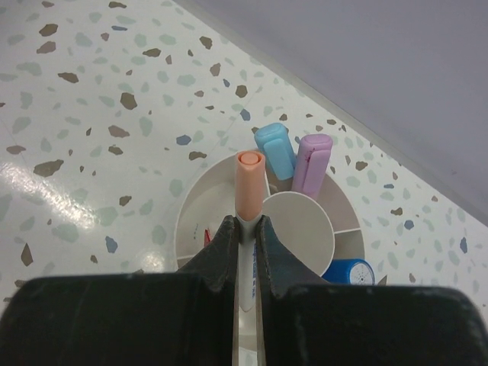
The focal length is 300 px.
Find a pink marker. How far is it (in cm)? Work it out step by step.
Position in the image: (316, 146)
Edges: (296, 162), (326, 168)
Apparent span = √((326 − 296)² + (168 − 162)²) = 31 px
Actual span ≈ 2.2 cm
Distance = focal length × actual span ÷ apparent span = 300 × 2.2 ÷ 31 = 21.3 cm
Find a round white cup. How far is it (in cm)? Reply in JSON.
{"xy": [302, 225], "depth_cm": 22.2}
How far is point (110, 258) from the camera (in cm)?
26.7
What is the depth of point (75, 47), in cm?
31.7
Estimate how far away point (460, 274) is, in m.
0.380
